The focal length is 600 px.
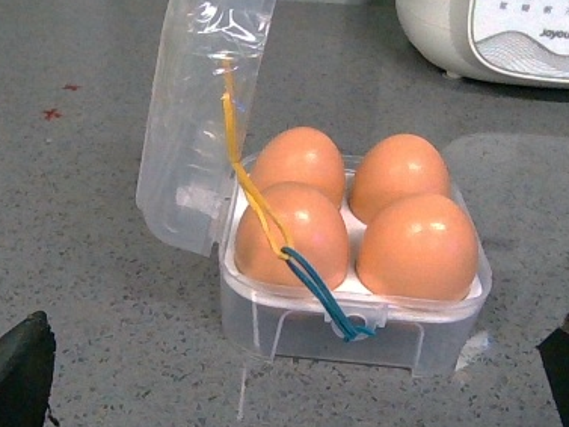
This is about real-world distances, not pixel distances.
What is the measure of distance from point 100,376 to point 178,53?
4.73 inches

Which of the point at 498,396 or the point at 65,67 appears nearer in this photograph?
the point at 498,396

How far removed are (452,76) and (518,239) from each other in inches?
9.01

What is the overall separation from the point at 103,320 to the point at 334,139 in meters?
0.21

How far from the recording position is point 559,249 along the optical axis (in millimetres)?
311

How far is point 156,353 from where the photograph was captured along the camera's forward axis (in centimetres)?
22.6

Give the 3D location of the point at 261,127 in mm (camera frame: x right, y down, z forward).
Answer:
(-16, -58, 403)

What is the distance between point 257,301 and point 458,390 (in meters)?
0.08

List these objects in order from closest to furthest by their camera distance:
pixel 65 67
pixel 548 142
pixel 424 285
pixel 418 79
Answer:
1. pixel 424 285
2. pixel 548 142
3. pixel 65 67
4. pixel 418 79

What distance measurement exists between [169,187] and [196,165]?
0.01 metres

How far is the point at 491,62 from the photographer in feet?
1.49

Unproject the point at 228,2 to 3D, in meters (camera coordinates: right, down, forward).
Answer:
(-0.015, -0.057, 0.162)

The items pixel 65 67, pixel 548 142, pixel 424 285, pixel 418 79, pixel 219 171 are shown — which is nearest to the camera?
pixel 219 171

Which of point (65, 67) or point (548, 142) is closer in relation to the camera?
point (548, 142)

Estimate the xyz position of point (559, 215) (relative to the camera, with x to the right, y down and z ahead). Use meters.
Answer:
(0.151, 0.001, 0.340)

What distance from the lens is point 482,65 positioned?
461 millimetres

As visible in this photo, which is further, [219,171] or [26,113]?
[26,113]

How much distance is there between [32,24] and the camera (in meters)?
0.56

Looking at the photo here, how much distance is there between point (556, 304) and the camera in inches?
10.78

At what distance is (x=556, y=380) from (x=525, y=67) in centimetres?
40.0

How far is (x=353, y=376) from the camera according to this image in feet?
0.74

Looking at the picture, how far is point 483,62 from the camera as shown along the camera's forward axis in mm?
456

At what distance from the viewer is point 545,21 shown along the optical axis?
1.430 feet
